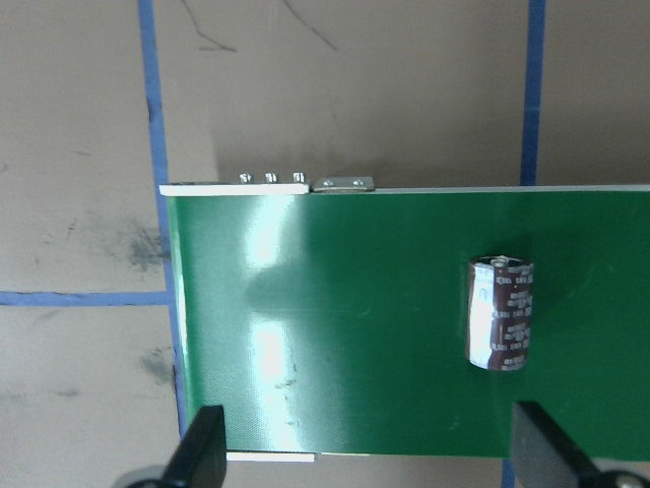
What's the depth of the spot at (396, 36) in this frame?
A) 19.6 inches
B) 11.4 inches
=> B) 11.4 inches
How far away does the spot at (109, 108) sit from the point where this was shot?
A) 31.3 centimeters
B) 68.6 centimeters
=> A) 31.3 centimeters
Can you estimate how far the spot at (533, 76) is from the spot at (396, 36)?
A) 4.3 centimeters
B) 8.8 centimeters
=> B) 8.8 centimeters
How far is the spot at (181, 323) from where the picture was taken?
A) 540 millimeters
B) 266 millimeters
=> B) 266 millimeters
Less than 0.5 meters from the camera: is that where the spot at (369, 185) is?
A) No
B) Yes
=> B) Yes
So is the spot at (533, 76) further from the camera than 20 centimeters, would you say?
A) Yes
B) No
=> A) Yes
